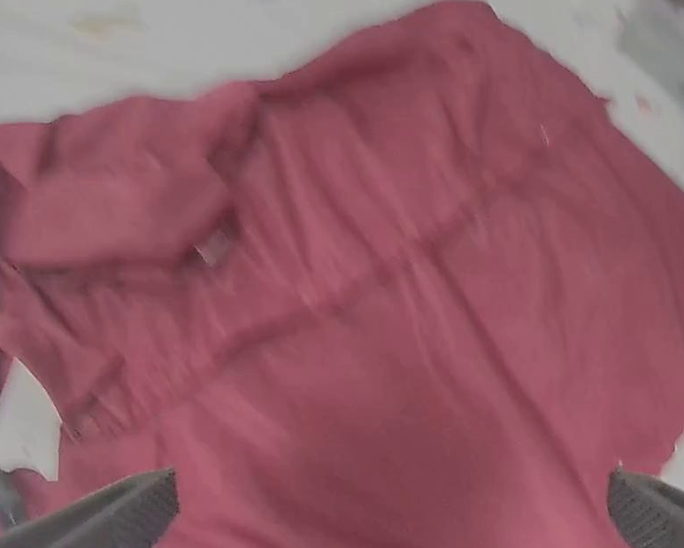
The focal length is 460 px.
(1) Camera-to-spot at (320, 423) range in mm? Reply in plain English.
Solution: 249 millimetres, roughly.
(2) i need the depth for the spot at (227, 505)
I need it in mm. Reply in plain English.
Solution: About 221 millimetres.
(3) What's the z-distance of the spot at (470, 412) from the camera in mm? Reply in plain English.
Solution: Approximately 265 millimetres.
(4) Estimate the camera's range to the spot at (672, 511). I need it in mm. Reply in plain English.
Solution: The camera is 60 millimetres from the spot at (672, 511).
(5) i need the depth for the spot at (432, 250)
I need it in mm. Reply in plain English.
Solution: That's 309 millimetres.
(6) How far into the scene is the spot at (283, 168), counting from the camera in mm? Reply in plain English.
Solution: I'd say 333 millimetres.
